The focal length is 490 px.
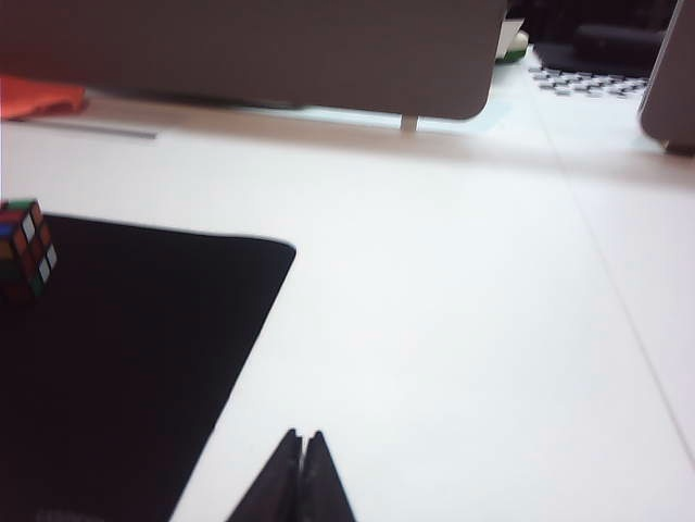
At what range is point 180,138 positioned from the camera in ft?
2.108

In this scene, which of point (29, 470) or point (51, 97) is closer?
point (29, 470)

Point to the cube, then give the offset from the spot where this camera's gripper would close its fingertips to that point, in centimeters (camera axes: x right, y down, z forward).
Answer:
[24, 248], offset (-22.0, -4.5, 25.0)

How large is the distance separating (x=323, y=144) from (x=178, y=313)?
36.3 cm

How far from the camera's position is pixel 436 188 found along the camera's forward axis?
55.8cm

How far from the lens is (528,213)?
51.9 cm

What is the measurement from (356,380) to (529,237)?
0.252 m

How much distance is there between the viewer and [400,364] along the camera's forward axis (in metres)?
0.329

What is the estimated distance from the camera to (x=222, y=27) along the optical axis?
66.4 centimetres

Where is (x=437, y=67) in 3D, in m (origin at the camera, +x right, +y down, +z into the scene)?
(0.109, -0.250, 0.647)

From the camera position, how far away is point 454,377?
322 mm

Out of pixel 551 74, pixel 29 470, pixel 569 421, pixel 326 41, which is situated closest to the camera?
pixel 29 470

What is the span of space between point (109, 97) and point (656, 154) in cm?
80.4

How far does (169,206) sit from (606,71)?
974 millimetres

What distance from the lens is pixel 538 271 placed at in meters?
0.430

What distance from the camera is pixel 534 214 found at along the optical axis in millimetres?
517

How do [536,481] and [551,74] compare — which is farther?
[551,74]

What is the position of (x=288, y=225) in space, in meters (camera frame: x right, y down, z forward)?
(-0.063, -0.032, 0.473)
